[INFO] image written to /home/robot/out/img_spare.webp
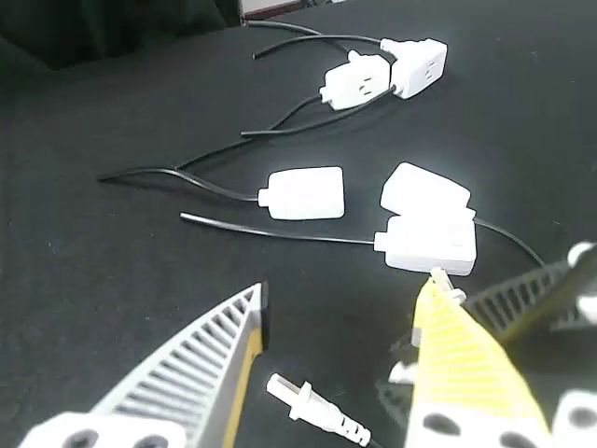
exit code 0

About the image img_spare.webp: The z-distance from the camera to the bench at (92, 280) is 25.8 centimeters.
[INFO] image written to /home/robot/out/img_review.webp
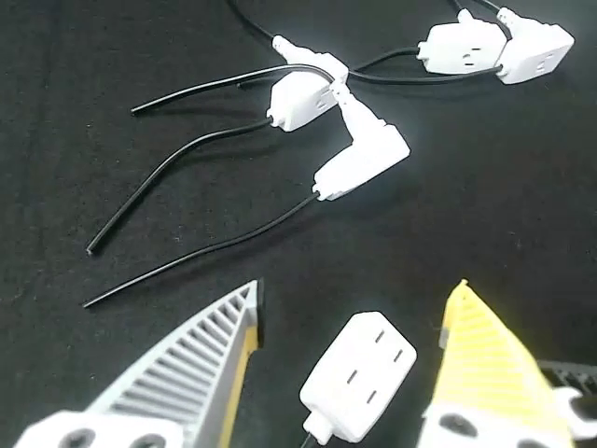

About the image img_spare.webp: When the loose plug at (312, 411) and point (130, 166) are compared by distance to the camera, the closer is the loose plug at (312, 411).
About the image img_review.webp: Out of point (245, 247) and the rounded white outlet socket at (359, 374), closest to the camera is the rounded white outlet socket at (359, 374).
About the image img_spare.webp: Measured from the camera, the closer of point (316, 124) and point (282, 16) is point (316, 124).
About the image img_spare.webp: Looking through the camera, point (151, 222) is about 28.0 centimeters away.
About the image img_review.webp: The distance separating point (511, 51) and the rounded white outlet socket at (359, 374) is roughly 24.4 centimeters.
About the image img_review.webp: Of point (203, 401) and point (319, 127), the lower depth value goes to point (203, 401).
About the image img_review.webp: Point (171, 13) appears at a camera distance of 29.3 centimeters.
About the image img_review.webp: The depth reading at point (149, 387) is 8.4 centimeters.
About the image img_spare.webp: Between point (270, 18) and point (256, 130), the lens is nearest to point (256, 130).
